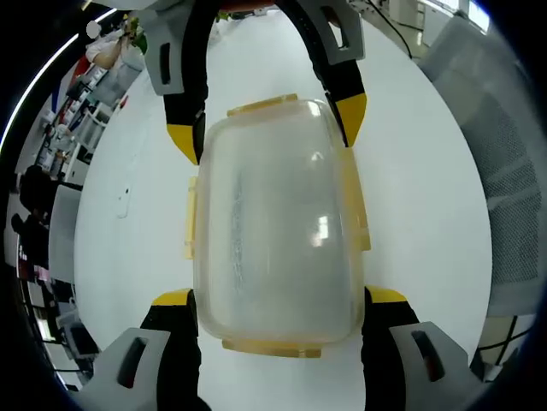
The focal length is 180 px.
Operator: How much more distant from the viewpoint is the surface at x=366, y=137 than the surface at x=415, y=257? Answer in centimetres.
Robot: approx. 4 cm
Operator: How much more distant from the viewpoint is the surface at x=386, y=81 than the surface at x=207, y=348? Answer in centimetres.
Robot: approx. 3 cm
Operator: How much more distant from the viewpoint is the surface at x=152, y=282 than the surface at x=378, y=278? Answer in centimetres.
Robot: approx. 6 cm
